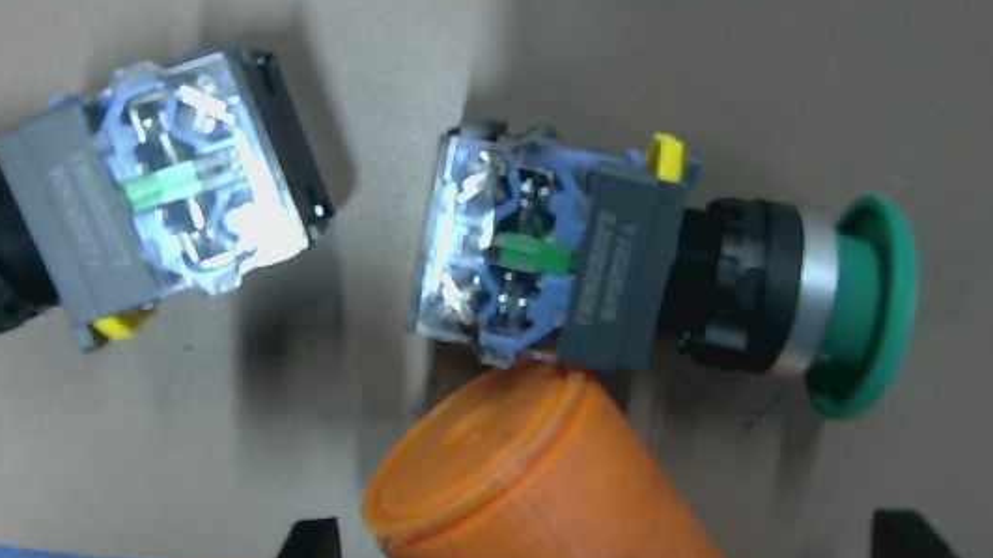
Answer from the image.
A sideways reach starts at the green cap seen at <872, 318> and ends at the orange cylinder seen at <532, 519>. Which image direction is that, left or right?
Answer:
left
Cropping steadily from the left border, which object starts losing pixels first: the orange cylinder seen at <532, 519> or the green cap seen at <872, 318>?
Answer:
the orange cylinder
